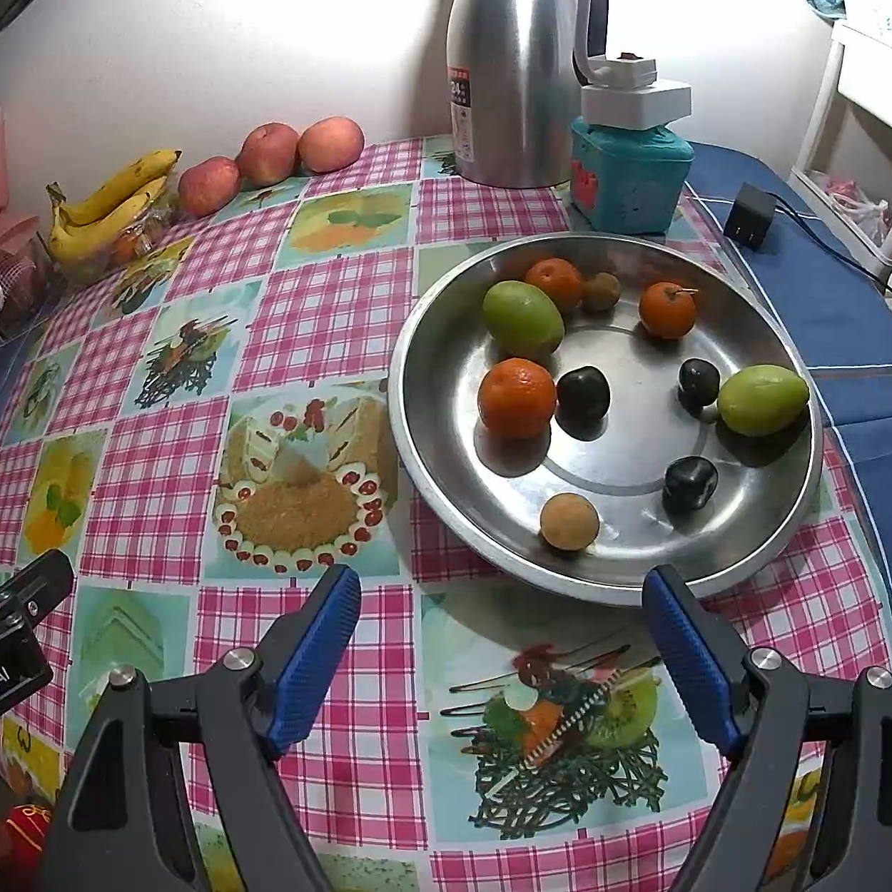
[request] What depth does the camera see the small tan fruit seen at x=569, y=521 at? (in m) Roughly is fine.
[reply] The small tan fruit seen at x=569, y=521 has a depth from the camera of 0.19 m.
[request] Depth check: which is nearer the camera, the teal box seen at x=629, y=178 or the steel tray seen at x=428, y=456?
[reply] Comparing the teal box seen at x=629, y=178 with the steel tray seen at x=428, y=456, the nearer to the camera is the steel tray.
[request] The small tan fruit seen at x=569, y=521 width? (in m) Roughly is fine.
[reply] The breadth of the small tan fruit seen at x=569, y=521 is about 0.03 m.
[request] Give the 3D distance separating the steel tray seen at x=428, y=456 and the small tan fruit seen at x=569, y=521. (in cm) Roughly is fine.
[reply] Straight-line distance, the steel tray seen at x=428, y=456 to the small tan fruit seen at x=569, y=521: 7 cm.
